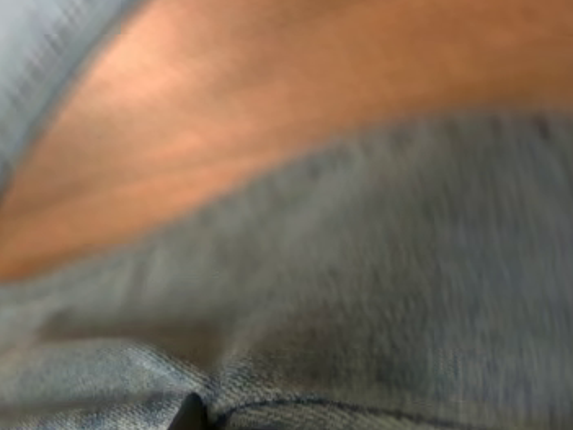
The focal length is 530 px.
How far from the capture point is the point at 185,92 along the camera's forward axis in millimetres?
316

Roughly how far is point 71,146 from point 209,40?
0.132 metres

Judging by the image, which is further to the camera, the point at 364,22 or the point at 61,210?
the point at 61,210

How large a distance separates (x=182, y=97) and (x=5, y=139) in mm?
156

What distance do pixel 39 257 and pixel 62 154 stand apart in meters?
0.096

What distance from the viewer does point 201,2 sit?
11.50 inches

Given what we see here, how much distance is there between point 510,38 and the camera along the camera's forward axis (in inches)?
10.17

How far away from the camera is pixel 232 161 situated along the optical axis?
32.4cm

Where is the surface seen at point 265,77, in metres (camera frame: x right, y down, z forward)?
(-0.013, -0.077, 0.298)

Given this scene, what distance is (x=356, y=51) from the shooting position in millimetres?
279

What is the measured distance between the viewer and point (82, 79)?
0.333 m

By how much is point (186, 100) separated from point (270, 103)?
53mm

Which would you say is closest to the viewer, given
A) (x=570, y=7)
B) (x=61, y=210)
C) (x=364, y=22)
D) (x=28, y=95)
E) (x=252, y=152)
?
(x=570, y=7)

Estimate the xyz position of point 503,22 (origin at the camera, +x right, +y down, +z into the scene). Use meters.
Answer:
(0.098, -0.088, 0.257)

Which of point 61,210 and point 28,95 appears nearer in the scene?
point 28,95

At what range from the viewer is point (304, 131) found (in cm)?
30.4

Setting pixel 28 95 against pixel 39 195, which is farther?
pixel 39 195

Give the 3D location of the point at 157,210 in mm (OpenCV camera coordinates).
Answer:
(-89, -3, 355)

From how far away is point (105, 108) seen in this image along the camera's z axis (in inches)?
13.25

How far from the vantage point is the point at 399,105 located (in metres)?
0.284

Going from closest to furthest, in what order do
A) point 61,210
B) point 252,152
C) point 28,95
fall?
point 252,152, point 28,95, point 61,210

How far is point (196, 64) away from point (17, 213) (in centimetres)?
20.4

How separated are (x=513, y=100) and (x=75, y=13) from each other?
253mm
